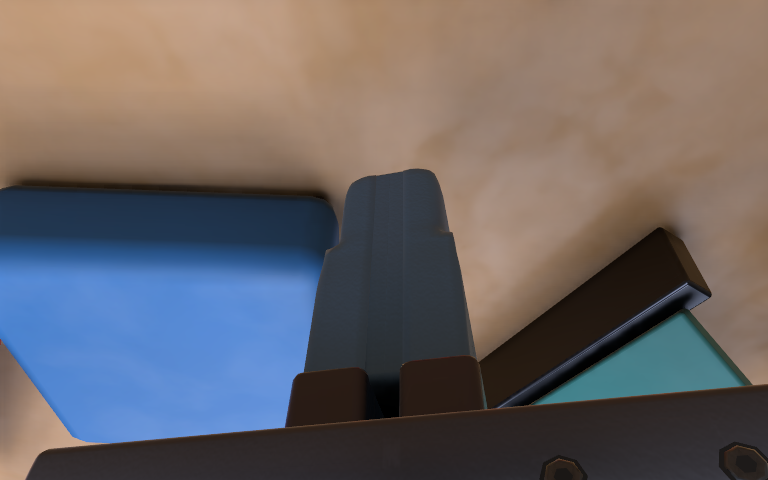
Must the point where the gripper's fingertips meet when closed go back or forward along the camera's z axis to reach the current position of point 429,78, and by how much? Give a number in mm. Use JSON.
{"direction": "forward", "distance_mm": 70}

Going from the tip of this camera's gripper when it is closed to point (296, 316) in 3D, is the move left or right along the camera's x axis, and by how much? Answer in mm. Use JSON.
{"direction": "left", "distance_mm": 40}

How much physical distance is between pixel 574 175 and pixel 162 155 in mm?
172

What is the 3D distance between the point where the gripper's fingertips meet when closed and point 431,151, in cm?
9.9

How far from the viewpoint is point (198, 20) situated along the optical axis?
0.619ft

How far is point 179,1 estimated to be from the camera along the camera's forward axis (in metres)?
0.185

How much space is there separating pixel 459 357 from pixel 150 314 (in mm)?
176

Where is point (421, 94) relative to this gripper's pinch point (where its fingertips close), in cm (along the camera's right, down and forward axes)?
(0.9, -5.3, 7.4)

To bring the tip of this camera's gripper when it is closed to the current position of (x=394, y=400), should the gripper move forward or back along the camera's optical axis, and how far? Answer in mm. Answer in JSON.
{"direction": "back", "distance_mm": 47}

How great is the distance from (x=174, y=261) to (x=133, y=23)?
8.5cm

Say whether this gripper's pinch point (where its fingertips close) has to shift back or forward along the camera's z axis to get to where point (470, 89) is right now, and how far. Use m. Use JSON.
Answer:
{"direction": "forward", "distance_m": 0.072}

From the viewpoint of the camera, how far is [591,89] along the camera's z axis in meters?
0.202

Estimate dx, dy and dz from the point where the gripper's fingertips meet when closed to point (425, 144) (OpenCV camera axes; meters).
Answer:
(0.011, -0.037, 0.089)

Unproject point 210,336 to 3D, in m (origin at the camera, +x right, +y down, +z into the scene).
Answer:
(-0.072, 0.040, 0.228)

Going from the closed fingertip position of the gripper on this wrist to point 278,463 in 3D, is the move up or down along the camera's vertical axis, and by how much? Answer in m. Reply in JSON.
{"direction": "down", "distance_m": 0.028}

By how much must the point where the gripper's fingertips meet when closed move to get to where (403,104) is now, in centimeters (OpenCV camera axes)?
(0.2, -5.0, 7.7)

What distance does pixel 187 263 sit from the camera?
0.204 m

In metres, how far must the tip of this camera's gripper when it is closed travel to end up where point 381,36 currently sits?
0.092

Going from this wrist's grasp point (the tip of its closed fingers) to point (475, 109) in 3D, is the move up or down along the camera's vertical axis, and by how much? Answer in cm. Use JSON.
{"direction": "up", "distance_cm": 4.9}

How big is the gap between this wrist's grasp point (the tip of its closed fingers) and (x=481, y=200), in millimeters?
115
